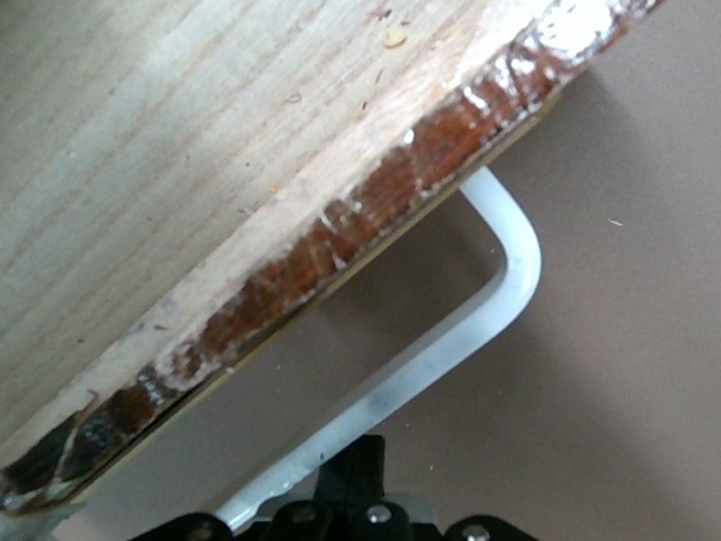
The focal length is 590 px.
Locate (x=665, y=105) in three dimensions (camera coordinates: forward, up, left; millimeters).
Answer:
(244, 71, -132)

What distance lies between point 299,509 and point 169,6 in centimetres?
17.3

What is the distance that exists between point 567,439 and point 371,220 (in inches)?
8.75

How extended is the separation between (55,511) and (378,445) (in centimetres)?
7.7

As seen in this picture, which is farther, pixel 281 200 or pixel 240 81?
pixel 240 81

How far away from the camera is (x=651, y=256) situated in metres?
0.259

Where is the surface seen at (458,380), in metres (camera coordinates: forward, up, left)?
(0.291, -0.054, -0.048)

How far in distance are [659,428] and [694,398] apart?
0.022 meters

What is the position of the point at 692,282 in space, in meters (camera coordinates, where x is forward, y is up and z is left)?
(0.258, -0.006, -0.150)

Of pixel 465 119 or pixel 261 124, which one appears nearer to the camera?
pixel 465 119

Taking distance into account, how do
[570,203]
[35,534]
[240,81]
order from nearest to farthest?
[35,534] → [240,81] → [570,203]

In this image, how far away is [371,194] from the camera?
10.9 centimetres

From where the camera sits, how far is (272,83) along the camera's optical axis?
0.659ft

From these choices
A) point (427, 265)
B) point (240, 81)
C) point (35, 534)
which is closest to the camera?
point (35, 534)

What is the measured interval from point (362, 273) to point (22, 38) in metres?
0.168

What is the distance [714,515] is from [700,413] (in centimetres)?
5.3

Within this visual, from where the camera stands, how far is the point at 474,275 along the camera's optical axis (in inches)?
10.93

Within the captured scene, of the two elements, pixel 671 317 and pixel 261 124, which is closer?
pixel 261 124

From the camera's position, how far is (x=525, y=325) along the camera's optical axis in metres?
0.278

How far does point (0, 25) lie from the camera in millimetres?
220

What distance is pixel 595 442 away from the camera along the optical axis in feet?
0.929

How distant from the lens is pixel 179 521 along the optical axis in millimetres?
116

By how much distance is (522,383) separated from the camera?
0.933 feet
